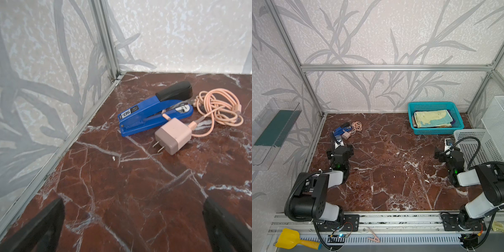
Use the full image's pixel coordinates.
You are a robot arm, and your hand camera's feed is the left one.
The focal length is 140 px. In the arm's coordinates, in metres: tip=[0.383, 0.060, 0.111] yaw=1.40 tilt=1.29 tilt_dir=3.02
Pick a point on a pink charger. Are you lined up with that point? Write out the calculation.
Pink charger: pixel (173, 136)
Going straight down, the gripper lands at: (146, 241)
Offset right in the image ~ 0.054 m
Offset up in the image ~ 0.117 m
Image right, in the arm's axes = (cos(yaw), sin(yaw)) = (cos(1.40), sin(1.40)) = (0.170, 0.985)
Image up, in the arm's axes = (-sin(yaw), cos(yaw)) = (-0.985, 0.170)
Move = offset right * image right + offset up * image up = 0.054 * (0.170, 0.985) + 0.117 * (-0.985, 0.170) = (-0.106, 0.073) m
Target = tip + move = (0.383, 0.060) + (-0.106, 0.073) = (0.277, 0.133) m
Distance to move = sqrt((-0.106)**2 + 0.073**2) = 0.129 m
Lined up (within 0.02 m)? 0.129 >= 0.02, so no
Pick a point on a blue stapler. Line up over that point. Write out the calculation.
Blue stapler: pixel (150, 113)
Going straight down, the gripper lands at: (146, 241)
Offset right in the image ~ 0.024 m
Offset up in the image ~ 0.171 m
Image right, in the arm's axes = (cos(yaw), sin(yaw)) = (cos(1.40), sin(1.40)) = (0.170, 0.985)
Image up, in the arm's axes = (-sin(yaw), cos(yaw)) = (-0.985, 0.170)
Move = offset right * image right + offset up * image up = 0.024 * (0.170, 0.985) + 0.171 * (-0.985, 0.170) = (-0.164, 0.053) m
Target = tip + move = (0.383, 0.060) + (-0.164, 0.053) = (0.219, 0.113) m
Distance to move = sqrt((-0.164)**2 + 0.053**2) = 0.172 m
Already lined up (within 0.02 m)? 0.172 >= 0.02, so no
